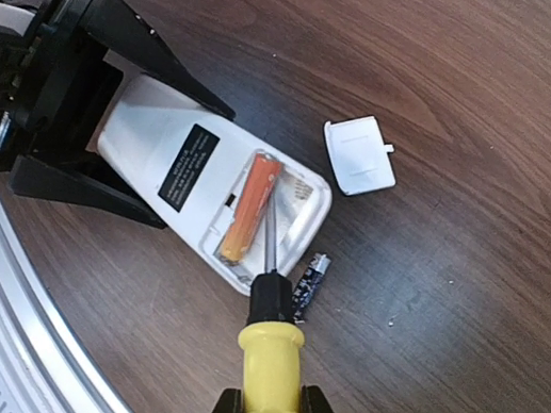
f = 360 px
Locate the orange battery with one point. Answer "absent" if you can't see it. (247,208)
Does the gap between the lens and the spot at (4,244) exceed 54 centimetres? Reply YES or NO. NO
